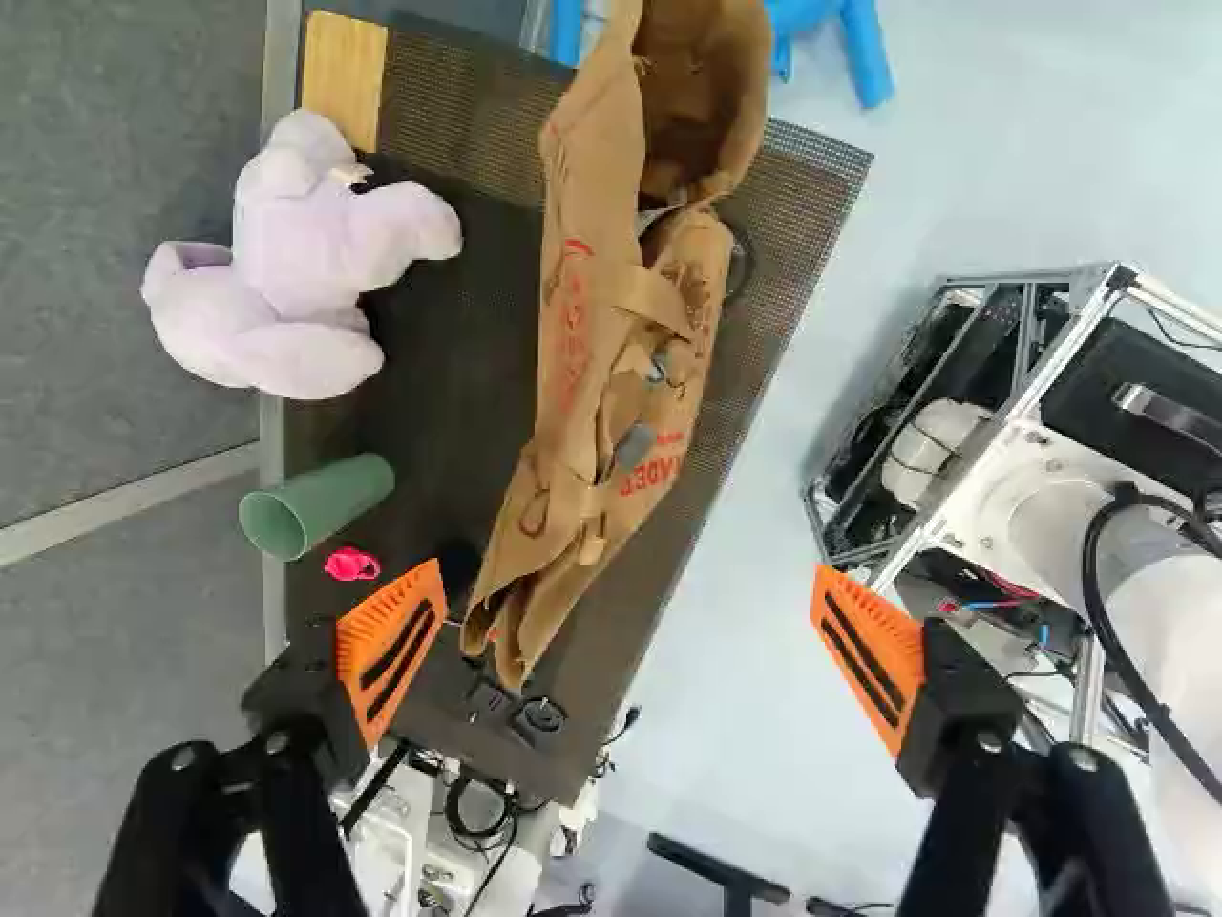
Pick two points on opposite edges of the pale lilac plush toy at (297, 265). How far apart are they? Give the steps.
Actual span ≈ 25.8 cm
Edge pixels: (218, 382), (366, 166)
Span in the image = √((366 − 218)² + (382 − 166)²) = 262 px
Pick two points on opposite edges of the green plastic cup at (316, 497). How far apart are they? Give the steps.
Actual span ≈ 8.2 cm
Edge pixels: (308, 473), (330, 536)
Span in the image = √((330 − 308)² + (536 − 473)²) = 67 px
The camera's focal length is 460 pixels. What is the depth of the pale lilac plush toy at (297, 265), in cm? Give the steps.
Depth = focal length × actual span / span in the image = 460 × 25.8 / 262 = 45.3 cm
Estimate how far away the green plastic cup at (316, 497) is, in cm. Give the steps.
Depth = focal length × actual span / span in the image = 460 × 8.2 / 67 = 56.3 cm
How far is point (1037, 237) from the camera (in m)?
0.88
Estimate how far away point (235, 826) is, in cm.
10.4
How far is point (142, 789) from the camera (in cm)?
9.2
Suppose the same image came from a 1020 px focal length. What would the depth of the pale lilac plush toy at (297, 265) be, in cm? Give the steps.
Depth = focal length × actual span / span in the image = 1020 × 25.8 / 262 = 100.4 cm
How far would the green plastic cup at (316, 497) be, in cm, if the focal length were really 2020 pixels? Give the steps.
Depth = focal length × actual span / span in the image = 2020 × 8.2 / 67 = 247.2 cm
